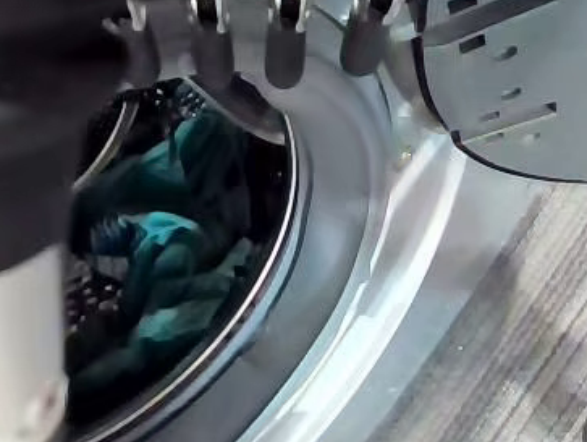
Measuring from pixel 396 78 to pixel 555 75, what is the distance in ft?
0.222

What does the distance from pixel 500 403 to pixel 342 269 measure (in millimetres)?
315

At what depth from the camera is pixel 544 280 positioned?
0.545m

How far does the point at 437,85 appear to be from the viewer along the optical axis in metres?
0.217

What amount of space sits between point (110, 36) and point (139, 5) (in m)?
0.053

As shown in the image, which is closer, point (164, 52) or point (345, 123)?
point (164, 52)

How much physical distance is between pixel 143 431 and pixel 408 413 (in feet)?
1.092

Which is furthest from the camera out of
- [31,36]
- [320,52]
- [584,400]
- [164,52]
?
[584,400]

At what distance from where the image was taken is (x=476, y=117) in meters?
0.238

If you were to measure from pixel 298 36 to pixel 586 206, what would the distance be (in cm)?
50.6

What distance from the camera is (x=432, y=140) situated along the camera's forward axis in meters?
0.261

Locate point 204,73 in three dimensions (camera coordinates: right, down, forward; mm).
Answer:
(-27, -44, 149)

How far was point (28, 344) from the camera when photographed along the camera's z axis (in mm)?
78

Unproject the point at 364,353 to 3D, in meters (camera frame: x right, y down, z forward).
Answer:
(0.050, 0.093, 0.364)

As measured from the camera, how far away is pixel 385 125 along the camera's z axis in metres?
0.243

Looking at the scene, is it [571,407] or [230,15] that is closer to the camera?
[230,15]

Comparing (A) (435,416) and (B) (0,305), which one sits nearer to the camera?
(B) (0,305)

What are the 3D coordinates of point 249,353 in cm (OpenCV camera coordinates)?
(-3.2, 9.6, 37.3)

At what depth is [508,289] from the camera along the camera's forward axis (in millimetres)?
557

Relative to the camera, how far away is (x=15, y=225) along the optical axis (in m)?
0.065

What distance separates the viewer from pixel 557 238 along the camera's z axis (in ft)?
1.786

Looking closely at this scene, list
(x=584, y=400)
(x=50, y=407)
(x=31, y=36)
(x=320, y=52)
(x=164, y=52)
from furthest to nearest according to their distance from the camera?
(x=584, y=400) > (x=320, y=52) > (x=164, y=52) > (x=50, y=407) > (x=31, y=36)

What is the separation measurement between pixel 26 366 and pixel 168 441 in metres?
0.302
